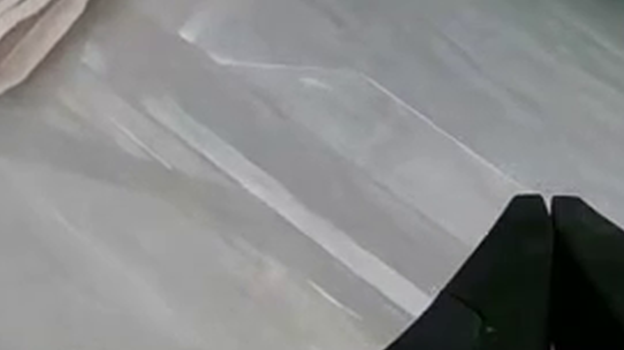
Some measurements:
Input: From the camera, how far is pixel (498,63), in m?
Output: 0.303m.
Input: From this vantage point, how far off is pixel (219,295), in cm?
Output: 32.6cm.
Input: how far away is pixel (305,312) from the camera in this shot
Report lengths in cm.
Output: 31.3cm.
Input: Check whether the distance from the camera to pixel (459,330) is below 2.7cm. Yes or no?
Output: No.
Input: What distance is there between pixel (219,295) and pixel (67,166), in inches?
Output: 3.6in.
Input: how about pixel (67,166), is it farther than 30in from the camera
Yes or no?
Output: No.
